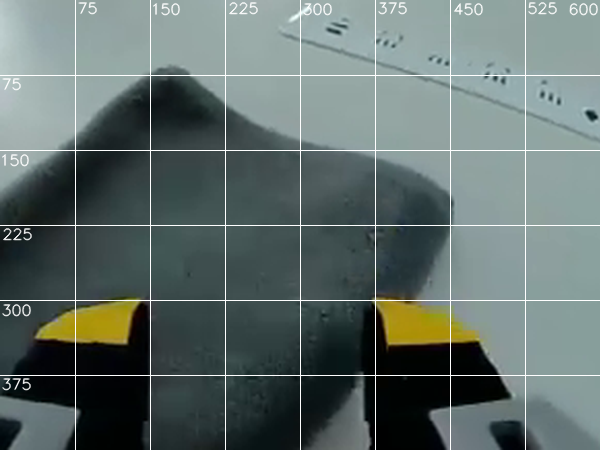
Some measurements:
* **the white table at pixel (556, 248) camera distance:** 7.3 inches
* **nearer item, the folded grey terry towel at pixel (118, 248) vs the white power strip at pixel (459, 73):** The folded grey terry towel
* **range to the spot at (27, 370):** 3.0 inches
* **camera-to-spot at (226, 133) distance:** 8.3 inches
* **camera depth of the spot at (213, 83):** 10.6 inches
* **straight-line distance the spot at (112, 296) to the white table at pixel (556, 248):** 7.7 inches
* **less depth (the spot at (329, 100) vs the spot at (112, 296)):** The spot at (112, 296)
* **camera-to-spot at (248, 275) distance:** 6.4 inches
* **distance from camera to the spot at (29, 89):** 10.8 inches
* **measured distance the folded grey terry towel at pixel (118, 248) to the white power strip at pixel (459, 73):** 9.2 inches
